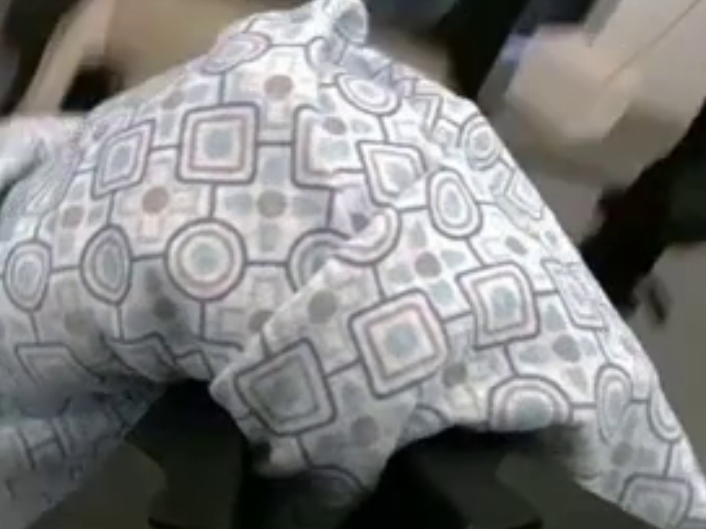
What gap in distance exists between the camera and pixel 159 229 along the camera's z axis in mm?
84

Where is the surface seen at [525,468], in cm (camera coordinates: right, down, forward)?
(1.4, 1.7, 7.5)

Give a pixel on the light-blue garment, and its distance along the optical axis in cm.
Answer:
(307, 465), 8.0 cm

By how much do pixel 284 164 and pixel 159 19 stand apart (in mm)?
662

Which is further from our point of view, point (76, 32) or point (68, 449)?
point (76, 32)

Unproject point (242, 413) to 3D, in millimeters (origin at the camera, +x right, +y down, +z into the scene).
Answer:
(-11, 14, 79)

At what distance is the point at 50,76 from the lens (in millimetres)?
712

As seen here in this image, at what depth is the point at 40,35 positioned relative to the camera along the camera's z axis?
2.412 feet

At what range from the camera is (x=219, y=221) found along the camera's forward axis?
0.08 m

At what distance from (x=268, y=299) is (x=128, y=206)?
0.02m

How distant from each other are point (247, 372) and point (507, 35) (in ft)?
2.32

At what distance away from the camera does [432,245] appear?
0.276 feet

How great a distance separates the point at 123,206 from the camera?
0.09 meters

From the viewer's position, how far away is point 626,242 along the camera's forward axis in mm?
781

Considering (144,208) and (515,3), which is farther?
(515,3)

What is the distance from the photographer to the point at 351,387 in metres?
0.08

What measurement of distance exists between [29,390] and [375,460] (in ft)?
0.13
